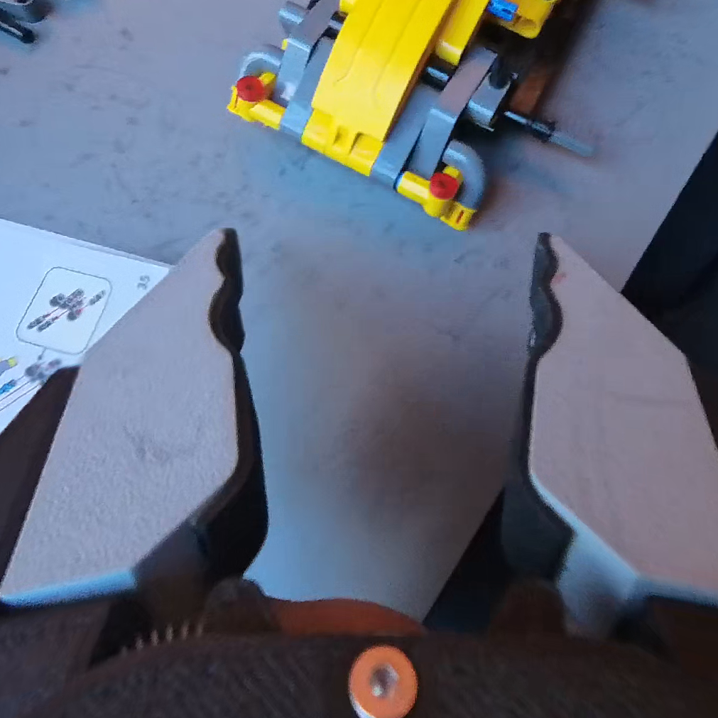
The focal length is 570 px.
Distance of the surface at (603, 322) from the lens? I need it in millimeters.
~97 millimetres.
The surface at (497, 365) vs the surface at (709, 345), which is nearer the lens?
The surface at (497, 365).
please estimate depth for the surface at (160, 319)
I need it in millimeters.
~101 millimetres.
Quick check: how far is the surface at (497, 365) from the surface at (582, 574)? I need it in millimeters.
~102 millimetres.
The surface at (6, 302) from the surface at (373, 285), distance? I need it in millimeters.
~106 millimetres.
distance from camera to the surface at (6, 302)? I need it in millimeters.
~170 millimetres.
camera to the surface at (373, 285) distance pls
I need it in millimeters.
~173 millimetres.
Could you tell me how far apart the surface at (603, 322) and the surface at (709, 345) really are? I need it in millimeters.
~215 millimetres.
